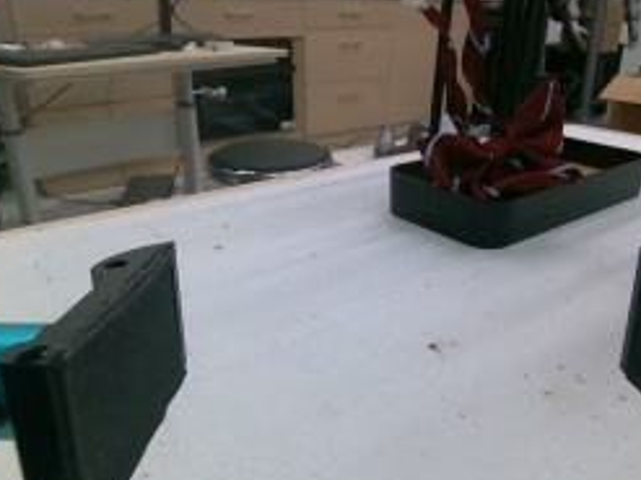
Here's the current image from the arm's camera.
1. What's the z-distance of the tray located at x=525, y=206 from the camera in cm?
~32.8 centimeters
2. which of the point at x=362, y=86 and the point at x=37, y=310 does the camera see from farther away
the point at x=362, y=86
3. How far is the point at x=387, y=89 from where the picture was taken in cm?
~323.5 centimeters
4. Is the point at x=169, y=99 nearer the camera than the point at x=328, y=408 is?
no
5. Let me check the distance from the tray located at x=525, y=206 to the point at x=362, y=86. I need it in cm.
~292.7 centimeters
